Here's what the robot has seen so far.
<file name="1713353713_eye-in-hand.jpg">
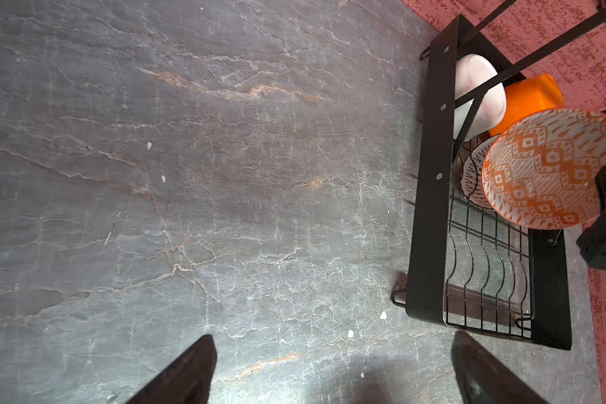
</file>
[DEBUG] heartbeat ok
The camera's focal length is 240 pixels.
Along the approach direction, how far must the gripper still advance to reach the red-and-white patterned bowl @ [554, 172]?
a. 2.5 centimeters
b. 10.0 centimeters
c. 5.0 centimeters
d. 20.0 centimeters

d

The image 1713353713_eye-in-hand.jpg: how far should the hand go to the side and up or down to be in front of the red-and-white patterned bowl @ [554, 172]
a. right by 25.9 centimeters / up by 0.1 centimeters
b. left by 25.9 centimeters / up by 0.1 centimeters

a

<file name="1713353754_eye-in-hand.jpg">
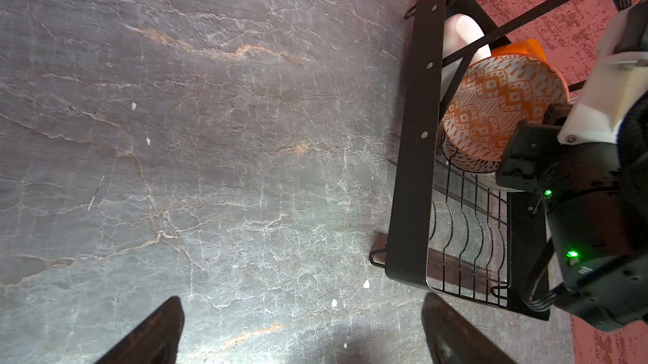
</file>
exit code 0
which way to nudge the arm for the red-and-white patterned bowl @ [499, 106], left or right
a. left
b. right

b

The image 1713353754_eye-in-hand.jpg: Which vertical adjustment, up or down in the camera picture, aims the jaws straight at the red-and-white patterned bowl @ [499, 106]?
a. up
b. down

a

